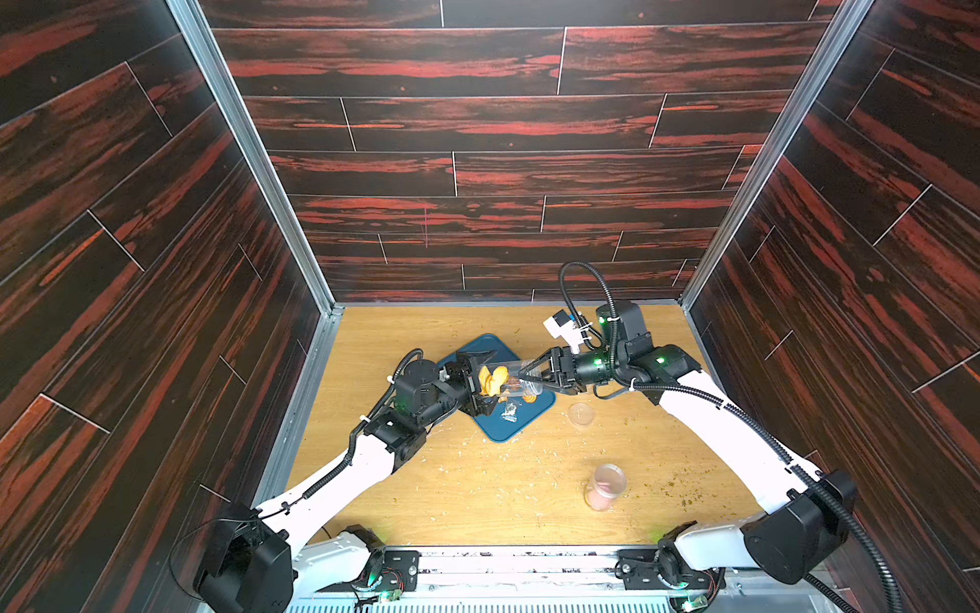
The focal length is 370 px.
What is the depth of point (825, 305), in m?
0.737
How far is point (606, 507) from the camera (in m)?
0.818
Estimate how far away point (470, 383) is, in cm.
67.2
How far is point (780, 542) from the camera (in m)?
0.421
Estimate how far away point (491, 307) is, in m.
1.224
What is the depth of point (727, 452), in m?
0.466
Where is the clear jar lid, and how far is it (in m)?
(581, 414), 0.973 m
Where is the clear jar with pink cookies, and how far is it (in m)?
(609, 481), 0.825 m
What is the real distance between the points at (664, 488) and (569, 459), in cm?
21.9
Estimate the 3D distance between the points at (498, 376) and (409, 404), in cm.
20.0
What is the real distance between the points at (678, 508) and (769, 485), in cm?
46.7
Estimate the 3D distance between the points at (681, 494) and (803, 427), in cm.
28.8
